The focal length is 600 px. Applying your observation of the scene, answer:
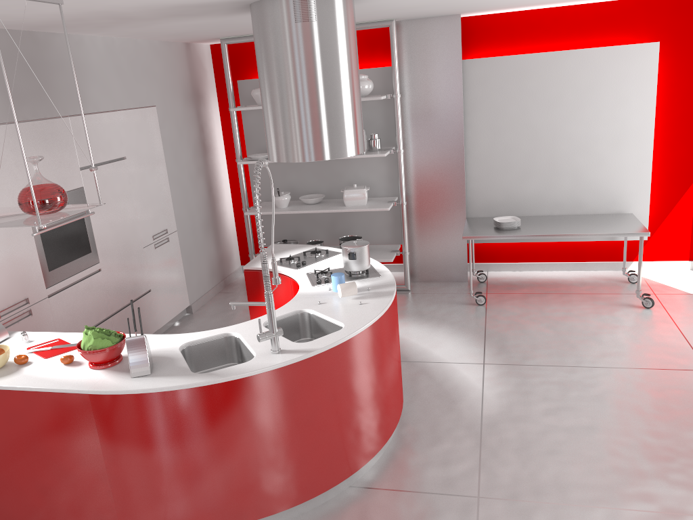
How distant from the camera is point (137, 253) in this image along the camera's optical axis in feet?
16.9

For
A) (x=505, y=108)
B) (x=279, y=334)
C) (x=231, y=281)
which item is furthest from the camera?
(x=231, y=281)

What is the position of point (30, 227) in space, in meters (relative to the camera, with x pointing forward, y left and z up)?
(3.97, 2.09, 0.21)

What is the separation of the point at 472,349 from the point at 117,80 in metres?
3.59

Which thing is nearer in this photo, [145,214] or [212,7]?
[212,7]

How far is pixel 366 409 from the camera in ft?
10.6

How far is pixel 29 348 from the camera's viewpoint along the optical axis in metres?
3.21

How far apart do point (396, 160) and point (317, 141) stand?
255 centimetres

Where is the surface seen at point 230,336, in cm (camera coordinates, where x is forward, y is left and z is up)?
(320, 62, -41)

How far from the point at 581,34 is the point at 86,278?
487cm

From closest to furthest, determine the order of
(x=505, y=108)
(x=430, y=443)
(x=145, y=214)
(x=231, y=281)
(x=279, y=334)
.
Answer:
(x=279, y=334)
(x=430, y=443)
(x=145, y=214)
(x=505, y=108)
(x=231, y=281)

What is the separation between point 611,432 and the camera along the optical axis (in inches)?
139

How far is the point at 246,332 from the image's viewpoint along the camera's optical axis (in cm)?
318

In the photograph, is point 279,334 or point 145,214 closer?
point 279,334

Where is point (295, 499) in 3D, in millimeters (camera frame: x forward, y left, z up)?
(3000, 255, -1196)

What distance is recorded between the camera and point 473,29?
19.2 feet

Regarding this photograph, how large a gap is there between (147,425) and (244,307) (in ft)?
11.1

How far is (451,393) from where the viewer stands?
4116mm

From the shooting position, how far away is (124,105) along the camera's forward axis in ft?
16.4

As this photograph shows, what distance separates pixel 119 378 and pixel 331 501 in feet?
4.16

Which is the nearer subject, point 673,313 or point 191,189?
point 673,313

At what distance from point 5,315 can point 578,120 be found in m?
4.96

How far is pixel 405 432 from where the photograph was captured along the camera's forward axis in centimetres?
371
